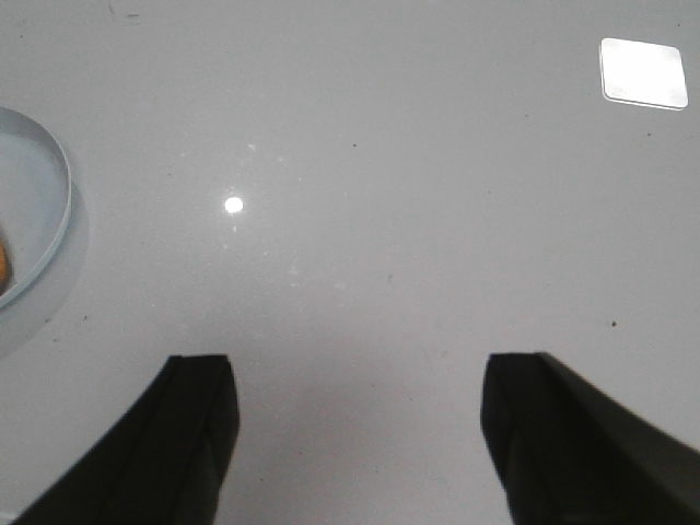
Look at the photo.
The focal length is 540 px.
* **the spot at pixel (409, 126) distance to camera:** 428 millimeters
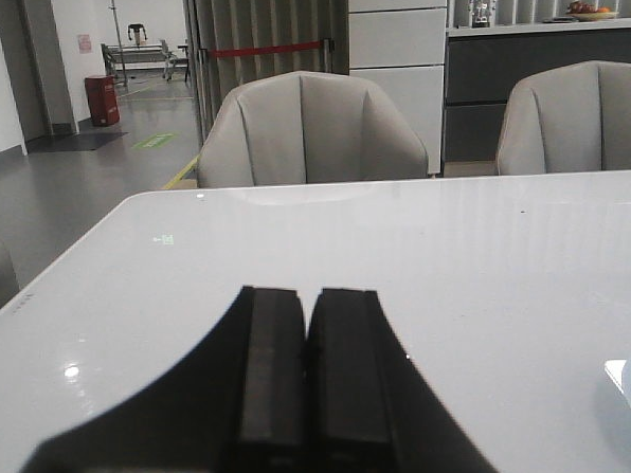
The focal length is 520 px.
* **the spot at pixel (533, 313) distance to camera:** 495 millimeters
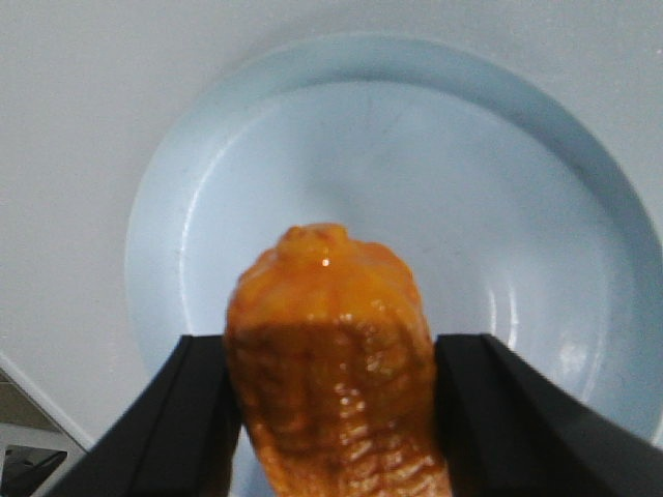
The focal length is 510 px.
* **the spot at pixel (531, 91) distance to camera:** 144 millimeters
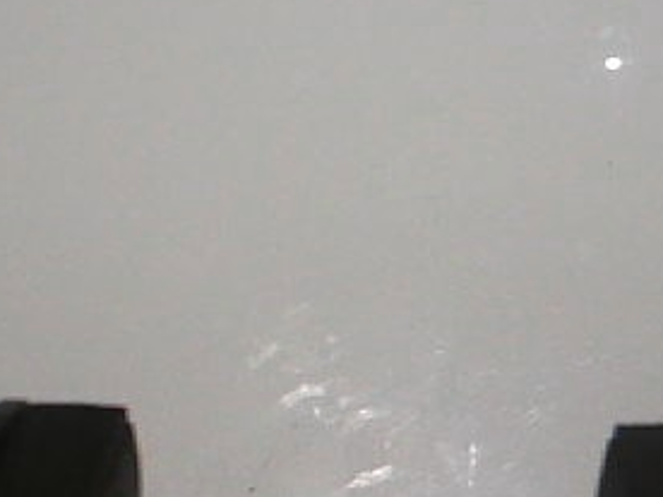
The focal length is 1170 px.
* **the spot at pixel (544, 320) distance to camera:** 453 millimeters
